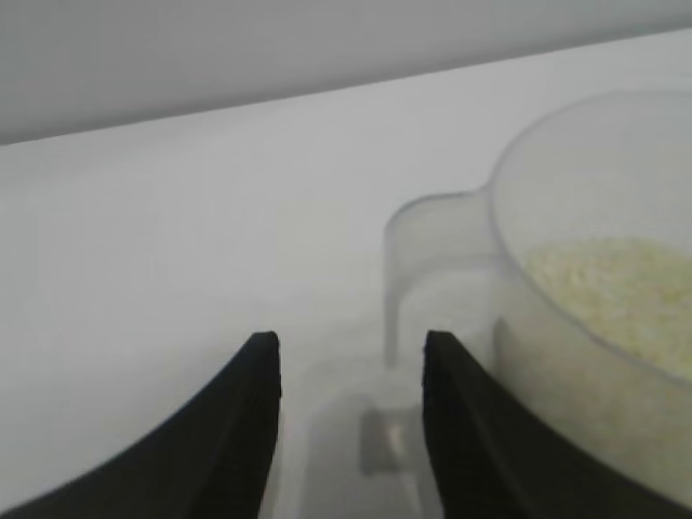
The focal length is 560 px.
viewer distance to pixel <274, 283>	0.180 meters.
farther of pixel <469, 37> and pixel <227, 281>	Pixel <469, 37>.
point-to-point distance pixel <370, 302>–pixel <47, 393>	0.095 meters.
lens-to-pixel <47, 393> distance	0.157 meters.
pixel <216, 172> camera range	0.236 meters.
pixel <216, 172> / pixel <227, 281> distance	0.070 meters.
